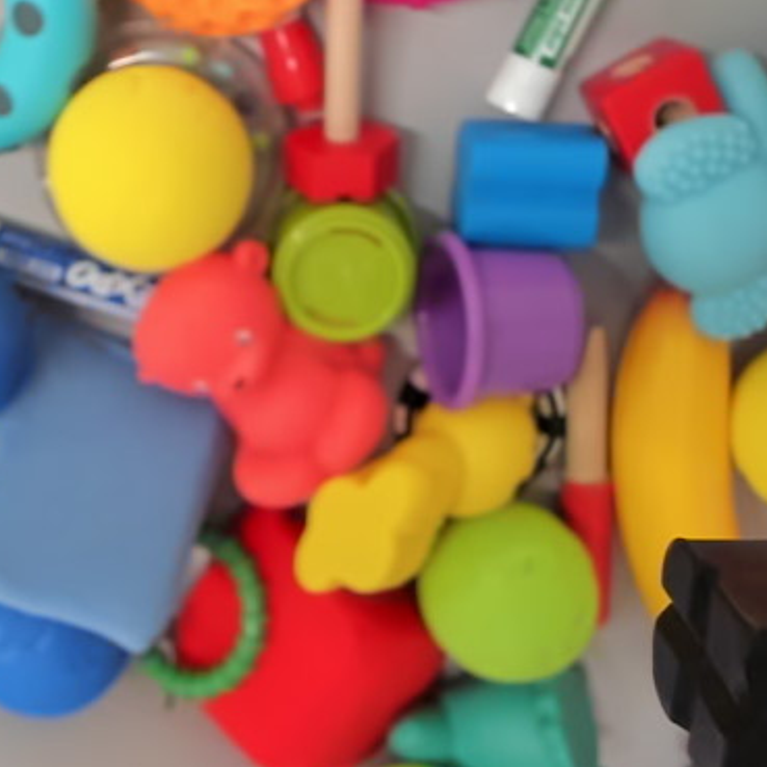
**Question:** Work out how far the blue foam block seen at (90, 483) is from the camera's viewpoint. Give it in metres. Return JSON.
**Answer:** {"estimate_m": 0.342}

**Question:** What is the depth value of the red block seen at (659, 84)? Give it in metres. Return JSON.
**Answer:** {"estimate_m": 0.315}

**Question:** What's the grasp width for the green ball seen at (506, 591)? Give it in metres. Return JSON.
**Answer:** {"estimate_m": 0.058}

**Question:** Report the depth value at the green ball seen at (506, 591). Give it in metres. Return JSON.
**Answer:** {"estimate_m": 0.345}

